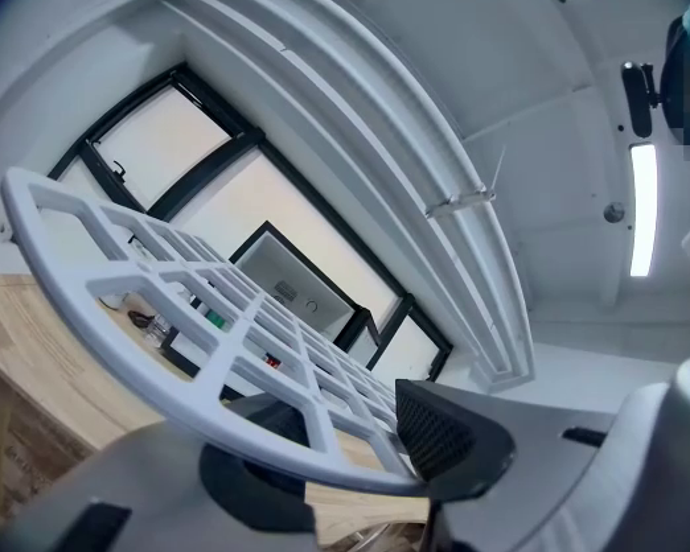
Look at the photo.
Guess how far the spot at x=390, y=171 is from the lens. Round it. -> ~106 cm
Along the optical axis, what's the offset from the spot at x=246, y=270 to the spot at x=536, y=226? Round it. -> ~91 cm
How far into the scene is the spot at x=327, y=250, counting from the camera? Round it. -> ~134 cm
Check whether the distance from the camera to the spot at x=536, y=288 exceeds 430 cm. Yes or no? -> no
What's the camera depth reading for the spot at x=444, y=200? Round it. -> ~96 cm
How far is the spot at x=345, y=349 from the spot at x=536, y=288? Round it. -> ~312 cm
Estimate the real-world distance between the spot at x=536, y=226 and the spot at x=444, y=200. Round it. -> ~165 cm
